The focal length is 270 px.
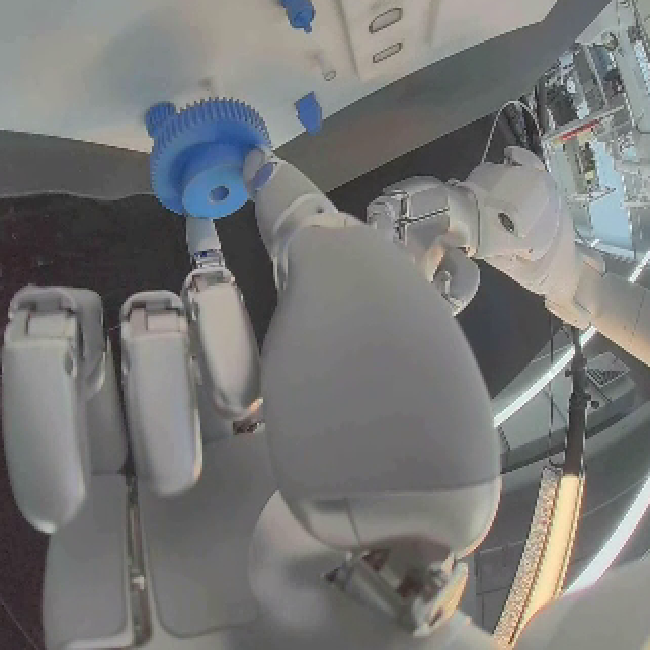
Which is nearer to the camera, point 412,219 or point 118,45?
point 118,45

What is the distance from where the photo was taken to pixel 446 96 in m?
0.322

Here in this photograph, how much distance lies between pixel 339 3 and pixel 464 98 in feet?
1.167

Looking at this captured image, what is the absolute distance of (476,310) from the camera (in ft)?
3.907

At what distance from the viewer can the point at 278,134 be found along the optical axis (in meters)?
0.255

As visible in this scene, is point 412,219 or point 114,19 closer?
point 114,19

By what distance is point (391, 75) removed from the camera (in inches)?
8.72

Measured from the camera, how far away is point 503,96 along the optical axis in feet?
1.301

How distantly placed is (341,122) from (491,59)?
0.685 ft

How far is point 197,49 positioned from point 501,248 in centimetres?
28.1

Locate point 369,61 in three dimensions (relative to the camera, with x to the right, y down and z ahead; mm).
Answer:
(42, -163, 174)

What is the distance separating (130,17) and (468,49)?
298mm

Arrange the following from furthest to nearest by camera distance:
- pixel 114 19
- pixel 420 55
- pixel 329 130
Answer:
1. pixel 329 130
2. pixel 420 55
3. pixel 114 19

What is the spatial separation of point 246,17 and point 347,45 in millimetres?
88

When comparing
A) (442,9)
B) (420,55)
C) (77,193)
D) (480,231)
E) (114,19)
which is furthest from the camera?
(480,231)

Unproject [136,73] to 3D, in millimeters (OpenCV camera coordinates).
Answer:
(-97, -105, 94)

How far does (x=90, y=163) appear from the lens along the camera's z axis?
0.443ft

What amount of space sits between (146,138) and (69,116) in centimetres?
6.7

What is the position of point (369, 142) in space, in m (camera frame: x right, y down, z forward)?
(0.082, -0.241, 0.416)

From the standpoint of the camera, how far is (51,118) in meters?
0.079

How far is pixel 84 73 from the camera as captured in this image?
0.072 meters

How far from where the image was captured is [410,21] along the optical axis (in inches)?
5.49

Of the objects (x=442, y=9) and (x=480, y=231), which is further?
(x=480, y=231)
